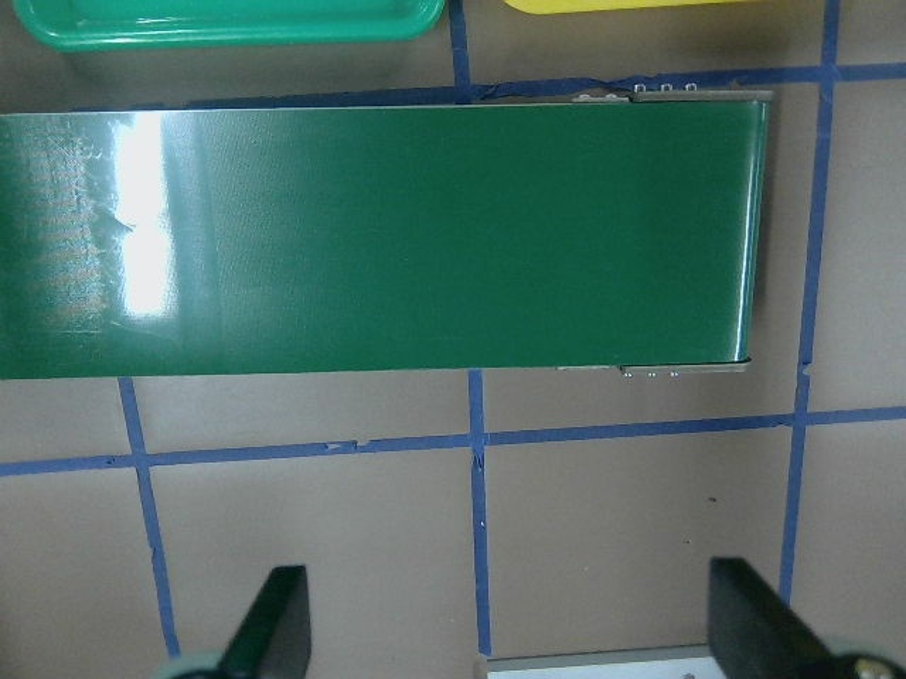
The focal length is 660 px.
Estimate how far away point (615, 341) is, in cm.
39.0
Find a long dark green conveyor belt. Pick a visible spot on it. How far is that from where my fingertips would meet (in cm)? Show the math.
Where the fingertips would meet: at (504, 576), depth ≈ 16.0 cm
Long dark green conveyor belt: at (540, 234), depth ≈ 37.6 cm
Ahead = object depth − fingertip depth = 37.6 − 16.0 = 21.6 cm
Right of the fingertips ≈ 3.6 cm
Down from the fingertips ≈ -11.8 cm
Distance = √(ahead² + right² + down²) = √(21.6² + 3.6² + (-11.8)²) = 24.9 cm
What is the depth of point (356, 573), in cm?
50.7
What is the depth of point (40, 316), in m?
0.377
